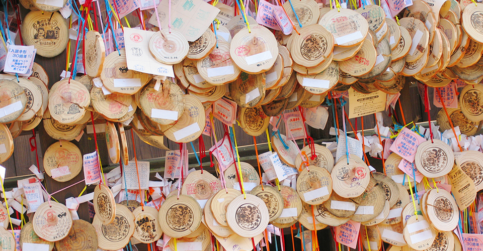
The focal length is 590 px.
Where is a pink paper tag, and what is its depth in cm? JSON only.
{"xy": [407, 144], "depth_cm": 134.7}
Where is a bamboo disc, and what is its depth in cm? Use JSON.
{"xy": [122, 73], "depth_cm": 105.7}
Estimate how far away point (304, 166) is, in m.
1.292
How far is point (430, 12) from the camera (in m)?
1.216
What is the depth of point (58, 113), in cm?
105.5
